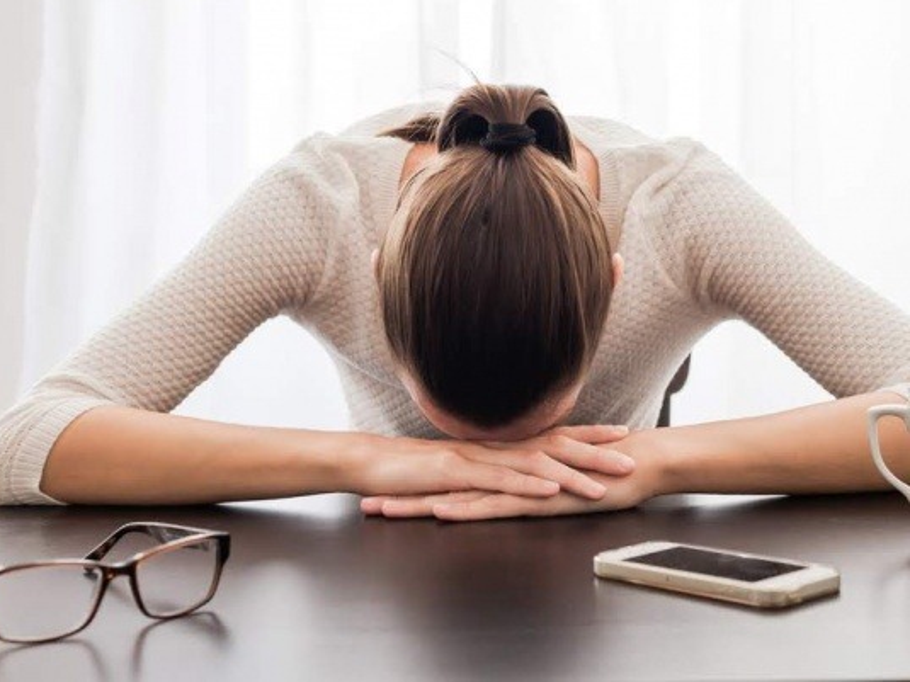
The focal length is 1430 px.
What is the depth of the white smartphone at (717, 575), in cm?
73.3
